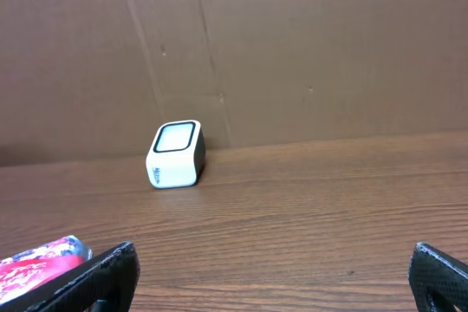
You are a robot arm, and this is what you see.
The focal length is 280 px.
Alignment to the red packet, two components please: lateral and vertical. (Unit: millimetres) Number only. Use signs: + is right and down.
[-242, 152]
